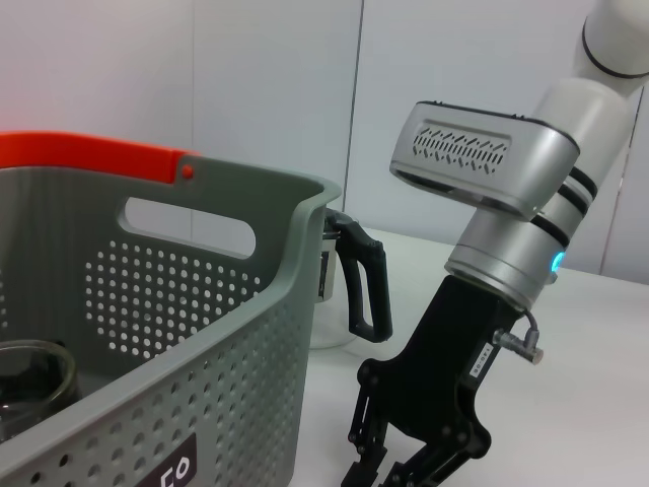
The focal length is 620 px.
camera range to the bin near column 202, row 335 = 10 inches
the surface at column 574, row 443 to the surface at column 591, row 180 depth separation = 5 inches
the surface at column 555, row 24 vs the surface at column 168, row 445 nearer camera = the surface at column 168, row 445
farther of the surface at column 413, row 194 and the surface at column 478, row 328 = the surface at column 413, row 194
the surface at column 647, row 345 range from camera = 26 inches
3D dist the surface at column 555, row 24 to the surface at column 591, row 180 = 21 inches
